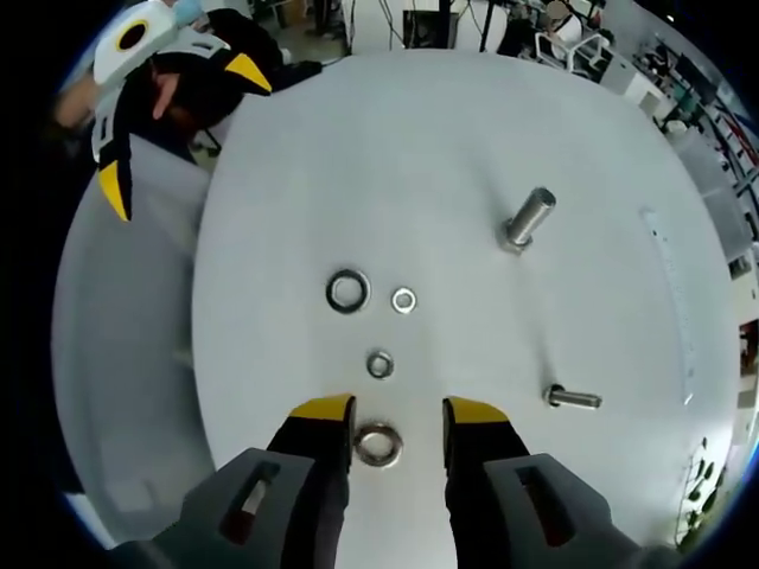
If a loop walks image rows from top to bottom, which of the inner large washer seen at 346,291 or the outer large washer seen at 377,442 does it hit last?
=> the outer large washer
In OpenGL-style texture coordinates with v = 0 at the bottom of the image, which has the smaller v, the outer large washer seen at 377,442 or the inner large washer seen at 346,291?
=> the outer large washer
